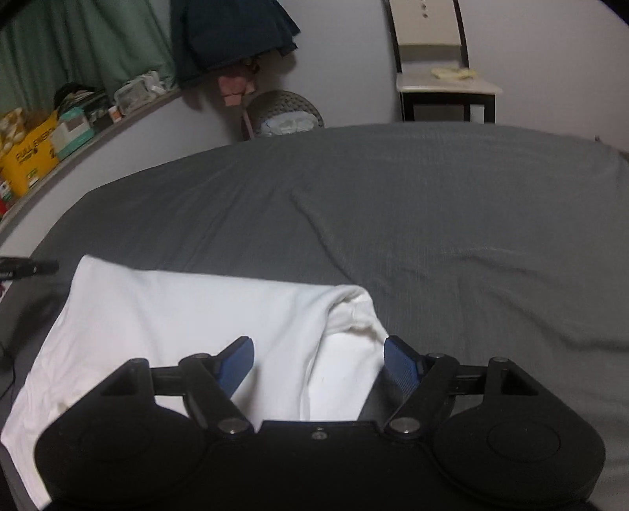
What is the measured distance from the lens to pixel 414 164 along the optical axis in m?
0.34

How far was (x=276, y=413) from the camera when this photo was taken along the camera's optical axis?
0.15 metres

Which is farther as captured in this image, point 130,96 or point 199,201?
point 130,96

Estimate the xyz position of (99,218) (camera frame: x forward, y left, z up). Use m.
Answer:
(0.488, 0.469, 0.115)

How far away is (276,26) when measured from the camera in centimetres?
91.5

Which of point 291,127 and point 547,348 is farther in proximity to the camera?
point 291,127

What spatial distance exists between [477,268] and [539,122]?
162.1cm

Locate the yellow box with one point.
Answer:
(29, 151)

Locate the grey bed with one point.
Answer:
(433, 220)

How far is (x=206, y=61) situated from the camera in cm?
95.5

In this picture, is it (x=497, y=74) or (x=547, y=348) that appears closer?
(x=547, y=348)

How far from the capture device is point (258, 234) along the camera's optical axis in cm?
30.7

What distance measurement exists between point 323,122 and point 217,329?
1.55 meters

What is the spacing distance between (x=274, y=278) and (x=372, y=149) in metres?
0.26

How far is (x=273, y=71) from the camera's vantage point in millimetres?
1296

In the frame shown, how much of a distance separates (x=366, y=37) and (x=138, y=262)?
56.84 inches

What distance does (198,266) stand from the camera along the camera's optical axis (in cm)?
29.2

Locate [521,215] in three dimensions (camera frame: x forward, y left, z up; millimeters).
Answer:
(246, -207, 59)

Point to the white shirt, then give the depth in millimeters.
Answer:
(188, 315), 226 millimeters

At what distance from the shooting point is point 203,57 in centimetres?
93.6
